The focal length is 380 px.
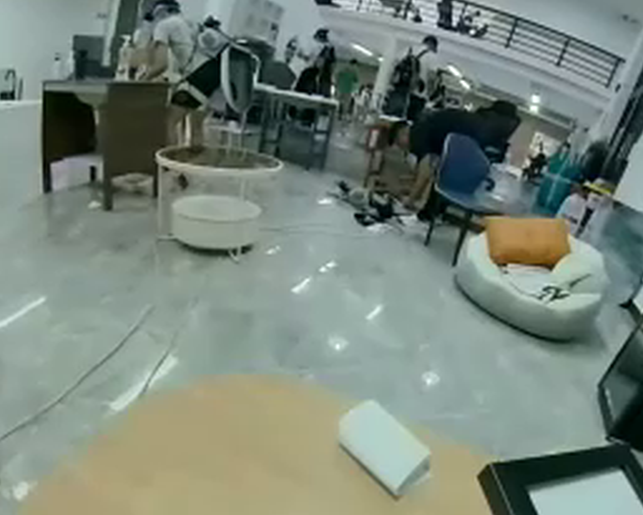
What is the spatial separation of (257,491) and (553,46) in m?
7.542

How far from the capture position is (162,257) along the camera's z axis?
198.2 centimetres

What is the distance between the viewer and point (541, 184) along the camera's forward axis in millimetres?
4743

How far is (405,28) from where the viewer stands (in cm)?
545.2

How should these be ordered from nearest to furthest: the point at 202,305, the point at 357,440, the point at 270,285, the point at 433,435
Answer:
the point at 357,440, the point at 433,435, the point at 202,305, the point at 270,285

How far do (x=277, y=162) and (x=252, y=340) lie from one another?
43.03 inches

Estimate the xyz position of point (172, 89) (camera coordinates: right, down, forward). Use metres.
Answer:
(-0.989, -1.093, 2.604)

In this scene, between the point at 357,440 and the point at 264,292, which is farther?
the point at 264,292

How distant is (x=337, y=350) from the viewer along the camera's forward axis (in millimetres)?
1423

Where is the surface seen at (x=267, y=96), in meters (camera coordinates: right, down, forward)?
(-0.676, -1.856, 4.706)

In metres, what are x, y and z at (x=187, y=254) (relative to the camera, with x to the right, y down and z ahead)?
(-0.672, -0.028, 2.039)

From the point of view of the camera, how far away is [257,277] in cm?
189.4

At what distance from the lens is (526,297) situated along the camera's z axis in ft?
5.765

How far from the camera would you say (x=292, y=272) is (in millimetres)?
1990

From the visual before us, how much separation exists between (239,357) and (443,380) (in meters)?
0.729

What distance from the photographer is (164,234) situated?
7.358 ft

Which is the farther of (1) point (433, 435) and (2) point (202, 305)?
(2) point (202, 305)

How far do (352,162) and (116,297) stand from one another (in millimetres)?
3570

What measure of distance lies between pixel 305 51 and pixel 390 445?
573.7 cm

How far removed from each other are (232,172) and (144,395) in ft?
3.392

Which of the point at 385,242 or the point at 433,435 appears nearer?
the point at 433,435

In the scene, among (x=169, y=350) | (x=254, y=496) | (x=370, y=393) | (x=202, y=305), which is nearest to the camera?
(x=254, y=496)

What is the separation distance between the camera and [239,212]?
211.7cm
